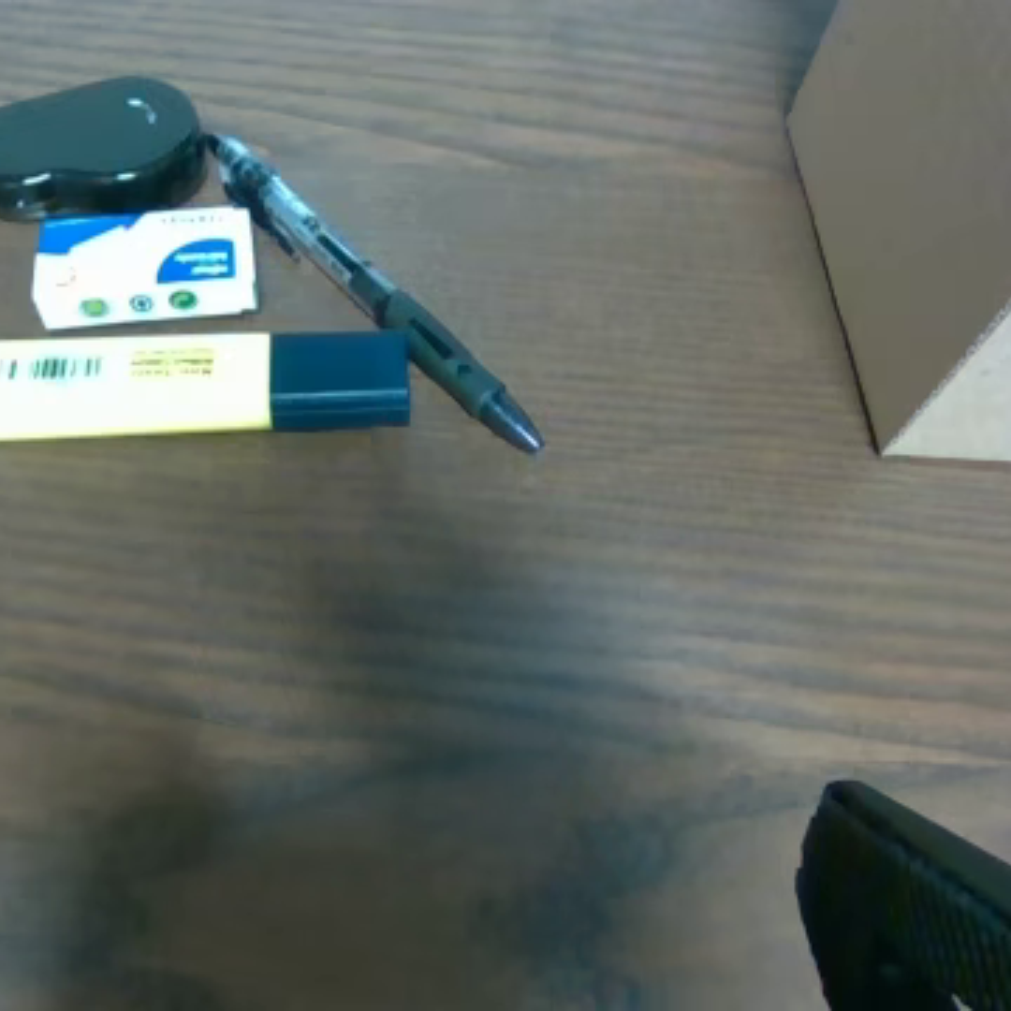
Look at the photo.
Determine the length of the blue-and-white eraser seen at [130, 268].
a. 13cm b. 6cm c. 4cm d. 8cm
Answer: b
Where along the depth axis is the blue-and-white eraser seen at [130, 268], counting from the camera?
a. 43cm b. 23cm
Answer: b
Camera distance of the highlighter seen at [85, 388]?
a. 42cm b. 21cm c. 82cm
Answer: b
